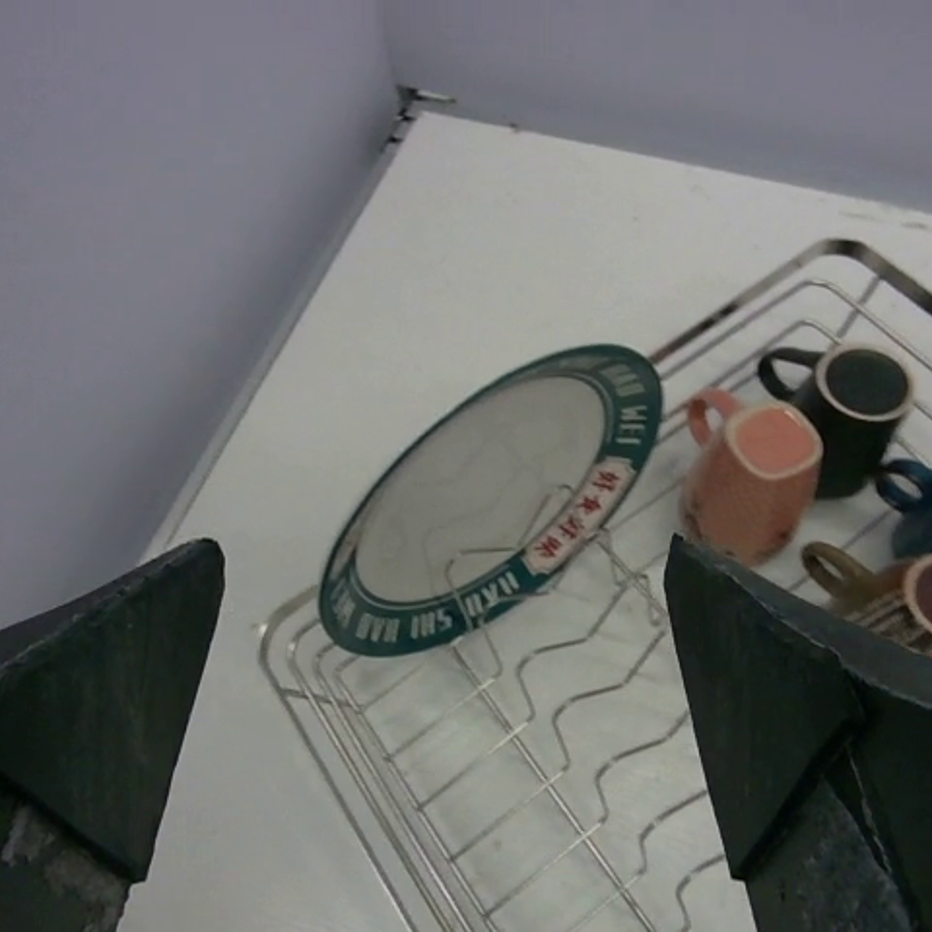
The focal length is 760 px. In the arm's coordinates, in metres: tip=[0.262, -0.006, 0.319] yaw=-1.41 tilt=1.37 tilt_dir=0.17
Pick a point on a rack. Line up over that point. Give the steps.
Rack: pixel (511, 767)
Spot straight below the gripper: (495, 796)
Offset right in the image ≈ 0.009 m
Offset up in the image ≈ 0.015 m
Image right, in the arm's axes = (cos(yaw), sin(yaw)) = (cos(-1.41), sin(-1.41)) = (0.160, -0.987)
Image up, in the arm's axes = (-sin(yaw), cos(yaw)) = (0.987, 0.160)
Move = offset right · image right + offset up · image up = 0.009 · (0.160, -0.987) + 0.015 · (0.987, 0.160) = (0.016, -0.006) m
Target = tip + move = (0.262, -0.006) + (0.016, -0.006) = (0.278, -0.012) m
Length of the move = √(0.016² + (-0.006)²) = 0.017 m
Lined up to begin with (within 0.02 m)? 0.017 < 0.02, so yes
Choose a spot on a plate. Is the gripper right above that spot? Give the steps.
Plate: pixel (480, 513)
Spot straight below the gripper: (495, 796)
Offset right in the image ≈ -0.002 m
Offset up in the image ≈ 0.127 m
Image right, in the arm's axes = (cos(yaw), sin(yaw)) = (cos(-1.41), sin(-1.41)) = (0.160, -0.987)
Image up, in the arm's axes = (-sin(yaw), cos(yaw)) = (0.987, 0.160)
Move = offset right · image right + offset up · image up = -0.002 · (0.160, -0.987) + 0.127 · (0.987, 0.160) = (0.125, 0.022) m
Target = tip + move = (0.262, -0.006) + (0.125, 0.022) = (0.387, 0.016) m
Length of the move = √(0.125² + 0.022²) = 0.127 m
Lined up (within 0.02 m)? 0.127 ≥ 0.02, so no
